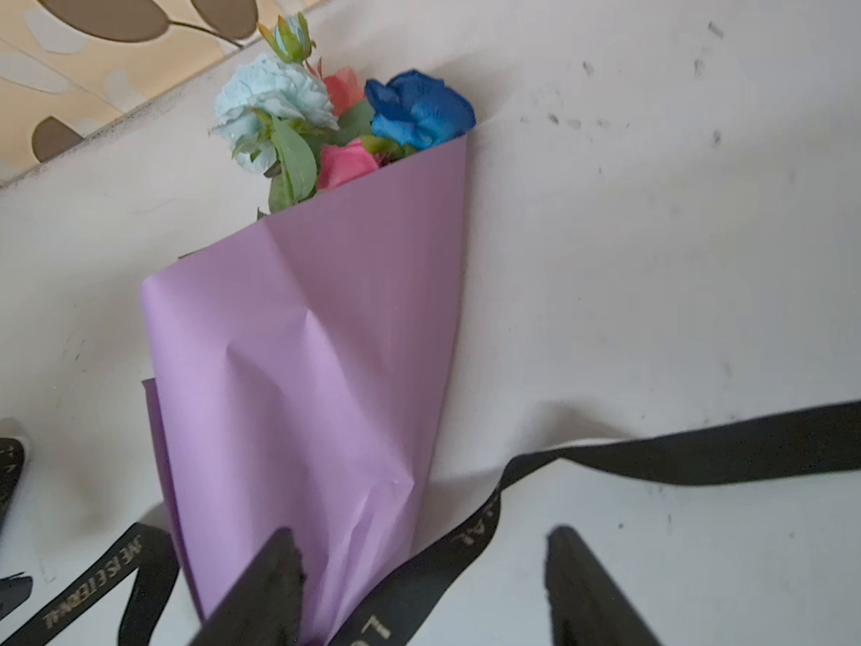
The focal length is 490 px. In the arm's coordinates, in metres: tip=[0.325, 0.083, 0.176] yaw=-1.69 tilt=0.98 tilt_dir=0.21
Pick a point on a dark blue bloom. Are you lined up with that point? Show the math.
Dark blue bloom: at (425, 113)
Where the gripper would land if lowered straight down: (576, 534)
Offset right in the picture ~ -0.051 m
Offset up in the picture ~ 0.213 m
Picture right, in the arm's axes = (cos(yaw), sin(yaw)) = (cos(-1.69), sin(-1.69)) = (-0.119, -0.993)
Picture up, in the arm's axes = (-sin(yaw), cos(yaw)) = (0.993, -0.119)
Move = offset right * picture right + offset up * picture up = -0.051 * (-0.119, -0.993) + 0.213 * (0.993, -0.119) = (0.218, 0.025) m
Target = tip + move = (0.325, 0.083) + (0.218, 0.025) = (0.543, 0.108) m
Length of the move = sqrt(0.218**2 + 0.025**2) = 0.219 m
Lined up (within 0.02 m)? 0.219 >= 0.02, so no
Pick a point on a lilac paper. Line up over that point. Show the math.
Lilac paper: at (302, 320)
Where the gripper would land if lowered straight down: (576, 534)
Offset right in the picture ~ -0.095 m
Offset up in the picture ~ 0.083 m
Picture right, in the arm's axes = (cos(yaw), sin(yaw)) = (cos(-1.69), sin(-1.69)) = (-0.119, -0.993)
Picture up, in the arm's axes = (-sin(yaw), cos(yaw)) = (0.993, -0.119)
Move = offset right * picture right + offset up * picture up = -0.095 * (-0.119, -0.993) + 0.083 * (0.993, -0.119) = (0.094, 0.084) m
Target = tip + move = (0.325, 0.083) + (0.094, 0.084) = (0.419, 0.167) m
Length of the move = sqrt(0.094**2 + 0.084**2) = 0.126 m
Lined up before moving (within 0.02 m)? 0.126 >= 0.02, so no
